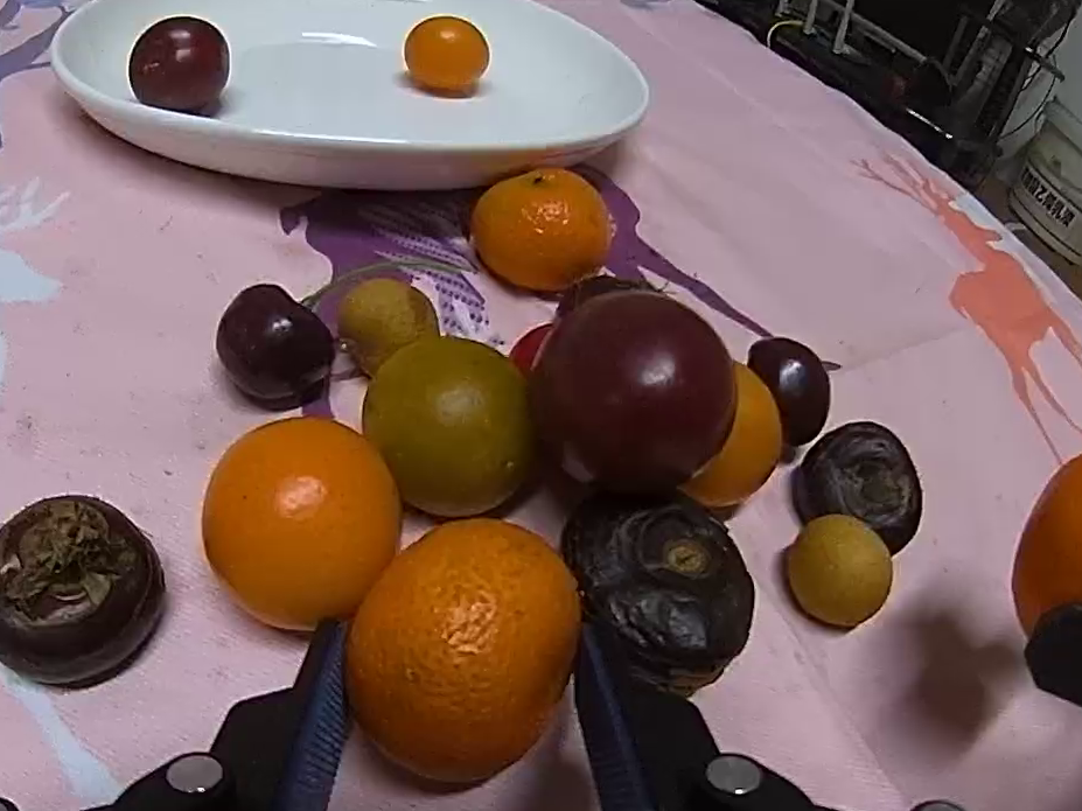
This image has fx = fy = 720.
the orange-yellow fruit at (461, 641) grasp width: 3 cm
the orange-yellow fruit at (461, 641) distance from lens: 10 cm
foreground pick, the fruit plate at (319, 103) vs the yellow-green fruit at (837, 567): the yellow-green fruit
